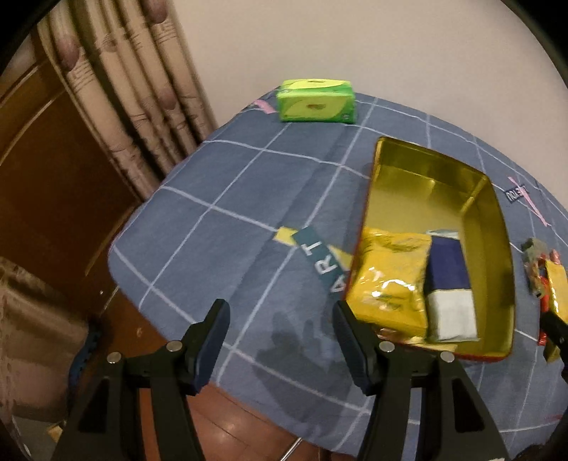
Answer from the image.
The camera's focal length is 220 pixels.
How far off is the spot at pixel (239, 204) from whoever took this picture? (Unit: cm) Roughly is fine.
Maybe 27cm.

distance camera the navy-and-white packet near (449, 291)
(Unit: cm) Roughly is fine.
I'd say 16cm.

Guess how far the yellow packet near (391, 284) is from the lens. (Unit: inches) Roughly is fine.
Roughly 6in from the viewpoint.

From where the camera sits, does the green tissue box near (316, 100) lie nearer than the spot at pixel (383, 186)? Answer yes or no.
no

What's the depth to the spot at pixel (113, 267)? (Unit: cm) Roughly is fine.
Roughly 25cm from the viewpoint.

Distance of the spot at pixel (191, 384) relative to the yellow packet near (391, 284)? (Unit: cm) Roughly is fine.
Best guess: 15cm.

